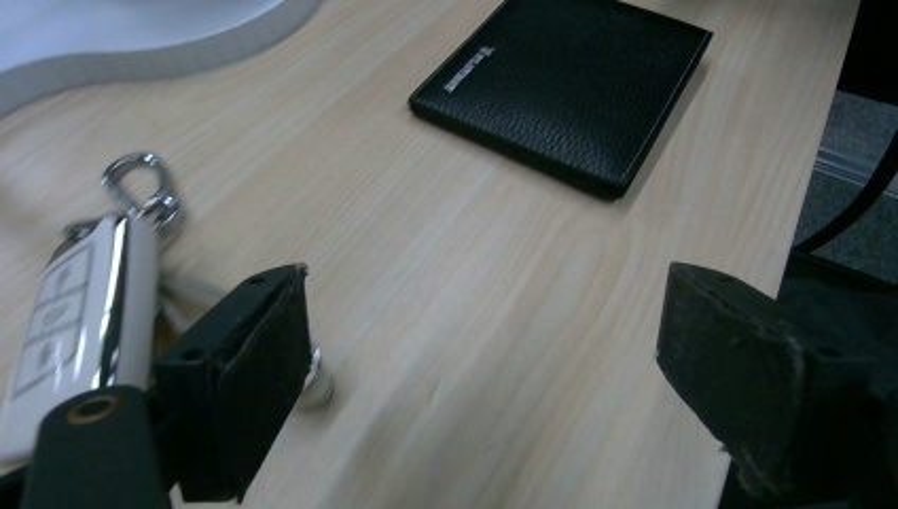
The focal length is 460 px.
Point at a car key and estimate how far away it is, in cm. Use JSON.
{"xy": [85, 350], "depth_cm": 11.7}
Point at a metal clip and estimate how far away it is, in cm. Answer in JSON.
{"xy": [159, 206], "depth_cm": 17.5}
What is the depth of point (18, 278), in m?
0.157
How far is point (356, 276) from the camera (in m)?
0.161
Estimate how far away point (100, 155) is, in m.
0.191
